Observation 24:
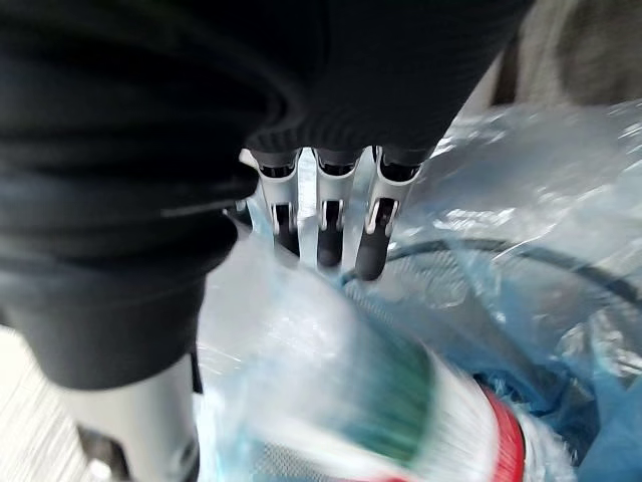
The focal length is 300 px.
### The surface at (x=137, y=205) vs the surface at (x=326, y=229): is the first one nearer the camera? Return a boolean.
true

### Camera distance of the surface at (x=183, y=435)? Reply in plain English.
Estimated at 7.1cm.

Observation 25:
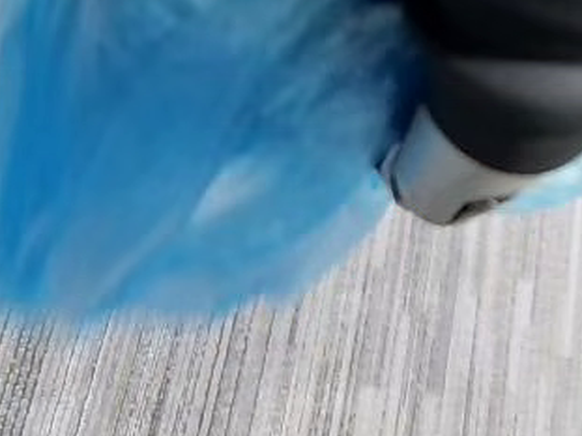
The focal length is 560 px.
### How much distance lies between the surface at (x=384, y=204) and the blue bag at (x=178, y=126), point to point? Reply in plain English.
4.5cm or so.

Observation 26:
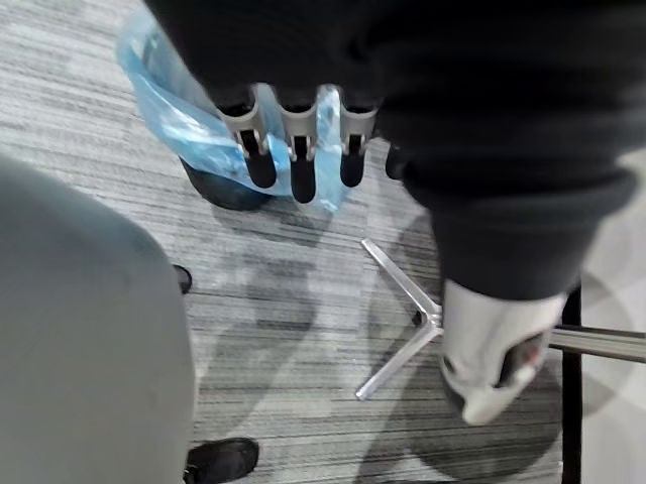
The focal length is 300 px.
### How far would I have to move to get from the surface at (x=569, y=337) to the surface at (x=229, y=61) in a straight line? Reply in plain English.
Around 51.0cm.

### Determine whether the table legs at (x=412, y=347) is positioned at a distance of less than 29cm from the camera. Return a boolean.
false

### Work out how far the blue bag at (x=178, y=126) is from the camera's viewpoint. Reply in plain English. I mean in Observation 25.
9.4cm, roughly.

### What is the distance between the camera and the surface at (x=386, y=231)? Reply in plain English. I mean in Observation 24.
That's 14.3cm.

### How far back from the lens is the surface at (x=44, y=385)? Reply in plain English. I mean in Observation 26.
The surface at (x=44, y=385) sits about 11.5cm away.

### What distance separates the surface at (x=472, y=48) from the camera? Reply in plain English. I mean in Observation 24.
I'd estimate 6.3cm.

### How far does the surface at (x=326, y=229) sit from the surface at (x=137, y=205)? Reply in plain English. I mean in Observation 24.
About 10.1cm apart.

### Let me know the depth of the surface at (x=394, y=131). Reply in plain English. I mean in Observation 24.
Looks like 8.8cm.

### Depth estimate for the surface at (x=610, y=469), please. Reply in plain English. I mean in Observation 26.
Estimated at 63.9cm.

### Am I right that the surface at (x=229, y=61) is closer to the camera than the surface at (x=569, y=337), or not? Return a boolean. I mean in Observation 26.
true

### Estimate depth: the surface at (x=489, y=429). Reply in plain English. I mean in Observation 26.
72.7cm from the camera.

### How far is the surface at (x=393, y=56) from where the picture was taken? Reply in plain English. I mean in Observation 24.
Estimated at 6.2cm.

